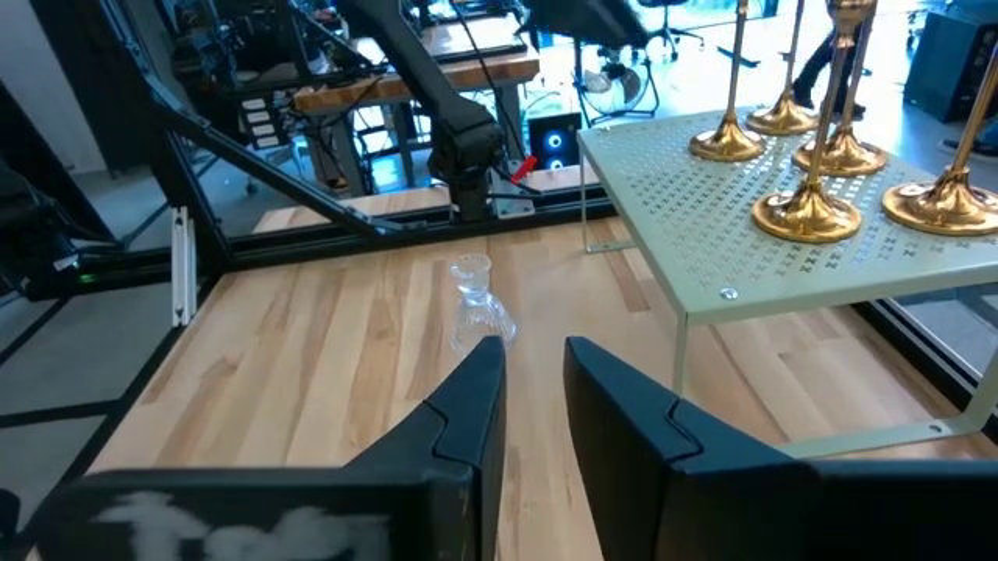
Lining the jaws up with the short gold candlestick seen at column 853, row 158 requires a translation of 27.0 centimeters right and 0.5 centimeters up.
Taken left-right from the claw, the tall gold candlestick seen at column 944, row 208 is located 27.4 centimeters right.
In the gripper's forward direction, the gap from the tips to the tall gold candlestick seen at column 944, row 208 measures 21.8 centimeters.
